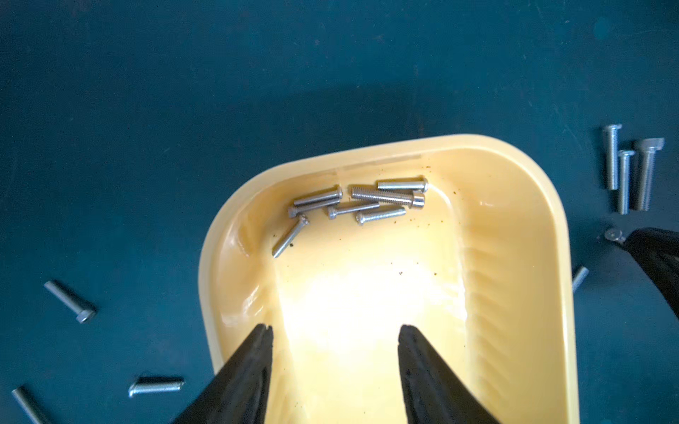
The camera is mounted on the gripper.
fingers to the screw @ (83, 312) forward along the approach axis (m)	0.05
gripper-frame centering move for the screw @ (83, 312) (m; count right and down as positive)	-0.17, 0.05
